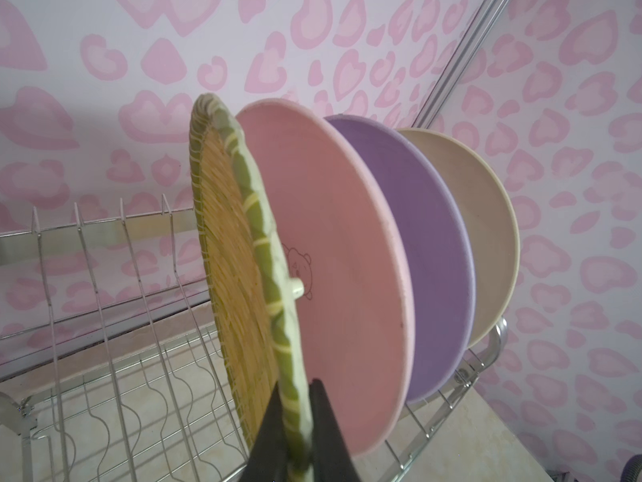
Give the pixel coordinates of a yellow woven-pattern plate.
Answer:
[233, 259]

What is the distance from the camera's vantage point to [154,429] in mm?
405

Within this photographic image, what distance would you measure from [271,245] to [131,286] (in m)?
0.527

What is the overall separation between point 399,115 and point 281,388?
0.687 meters

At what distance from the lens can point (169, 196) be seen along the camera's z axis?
400 mm

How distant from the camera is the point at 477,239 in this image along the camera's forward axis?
0.219 metres

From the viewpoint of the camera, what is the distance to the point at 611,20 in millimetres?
487

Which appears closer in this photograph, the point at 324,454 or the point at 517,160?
the point at 324,454

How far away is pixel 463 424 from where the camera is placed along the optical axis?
63.6 centimetres

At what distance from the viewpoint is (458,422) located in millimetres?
634

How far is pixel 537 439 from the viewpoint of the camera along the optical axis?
705 millimetres

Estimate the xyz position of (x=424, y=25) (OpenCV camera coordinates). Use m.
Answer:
(0.187, -0.370, 0.512)

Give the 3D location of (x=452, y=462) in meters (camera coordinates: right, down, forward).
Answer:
(0.262, 0.418, 0.567)

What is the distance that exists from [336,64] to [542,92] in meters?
0.421

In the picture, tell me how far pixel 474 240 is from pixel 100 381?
0.565m

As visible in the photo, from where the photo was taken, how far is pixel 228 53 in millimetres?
329

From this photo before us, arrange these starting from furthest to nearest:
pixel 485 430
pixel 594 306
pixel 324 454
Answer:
pixel 485 430 → pixel 594 306 → pixel 324 454

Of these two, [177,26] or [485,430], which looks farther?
[485,430]
